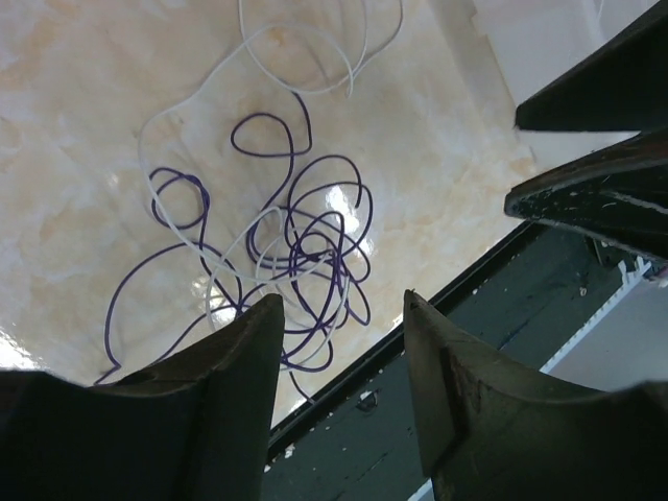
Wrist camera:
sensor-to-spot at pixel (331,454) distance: 11.6 in
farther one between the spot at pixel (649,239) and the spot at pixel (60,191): the spot at pixel (60,191)
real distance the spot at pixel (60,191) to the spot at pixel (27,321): 2.7 in
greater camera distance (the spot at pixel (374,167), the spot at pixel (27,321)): the spot at pixel (374,167)
